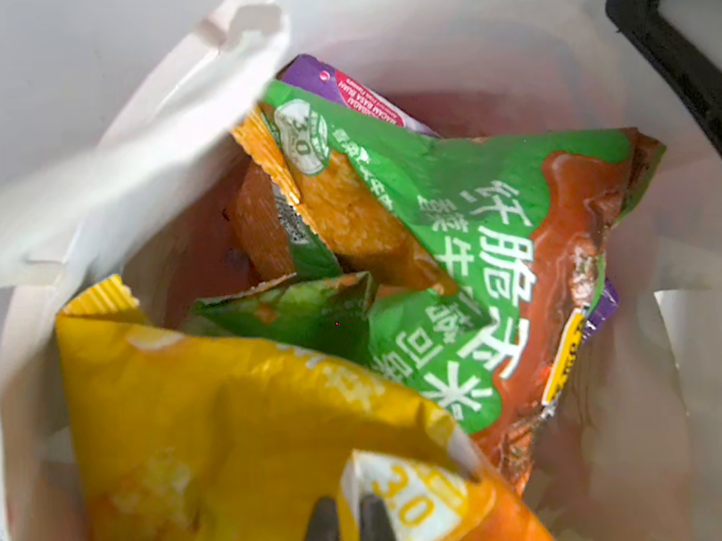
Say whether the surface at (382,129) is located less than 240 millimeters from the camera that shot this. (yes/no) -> yes
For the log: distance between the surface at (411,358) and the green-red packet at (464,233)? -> That's roughly 32 millimeters.
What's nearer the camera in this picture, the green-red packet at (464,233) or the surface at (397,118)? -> The green-red packet at (464,233) is closer.
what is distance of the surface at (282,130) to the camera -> Approximately 155 millimeters.
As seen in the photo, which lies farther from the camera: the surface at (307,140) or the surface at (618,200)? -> The surface at (618,200), it's more distant.
